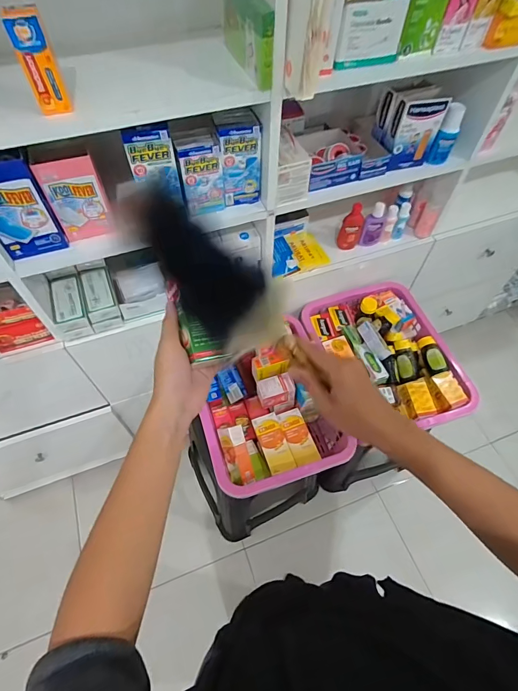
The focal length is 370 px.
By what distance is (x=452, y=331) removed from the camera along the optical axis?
170.5 centimetres

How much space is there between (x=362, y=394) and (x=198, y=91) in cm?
52.1

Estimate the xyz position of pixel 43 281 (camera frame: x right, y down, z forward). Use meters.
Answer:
(-0.472, -0.140, 0.816)

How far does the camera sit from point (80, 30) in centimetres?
61.1

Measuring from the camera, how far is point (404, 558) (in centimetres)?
119.7

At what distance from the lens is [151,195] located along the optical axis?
0.343 metres

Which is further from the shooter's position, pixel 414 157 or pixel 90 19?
pixel 414 157

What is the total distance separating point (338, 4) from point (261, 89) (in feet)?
0.471

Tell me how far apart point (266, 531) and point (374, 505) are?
371 millimetres

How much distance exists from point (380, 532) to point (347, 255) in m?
0.903

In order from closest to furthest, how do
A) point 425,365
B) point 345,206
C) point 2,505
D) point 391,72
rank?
1. point 391,72
2. point 425,365
3. point 345,206
4. point 2,505

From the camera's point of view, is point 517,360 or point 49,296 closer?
point 49,296

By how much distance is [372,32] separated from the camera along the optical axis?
55.8cm

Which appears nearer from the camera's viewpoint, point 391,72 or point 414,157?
point 391,72

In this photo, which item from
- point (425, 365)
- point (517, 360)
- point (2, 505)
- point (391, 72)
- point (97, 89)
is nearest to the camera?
point (97, 89)

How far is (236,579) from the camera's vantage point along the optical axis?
1158 millimetres

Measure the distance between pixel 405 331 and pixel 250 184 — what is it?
589 mm

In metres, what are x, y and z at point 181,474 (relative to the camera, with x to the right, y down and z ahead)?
(-0.263, 0.439, 1.267)

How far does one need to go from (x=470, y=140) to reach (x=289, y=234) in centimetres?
44.4

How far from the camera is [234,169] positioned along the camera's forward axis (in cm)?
67.9

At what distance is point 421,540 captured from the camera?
1191 mm

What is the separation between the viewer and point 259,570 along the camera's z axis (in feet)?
3.846

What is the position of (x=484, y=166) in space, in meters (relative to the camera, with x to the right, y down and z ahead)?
(0.872, -0.692, 1.445)
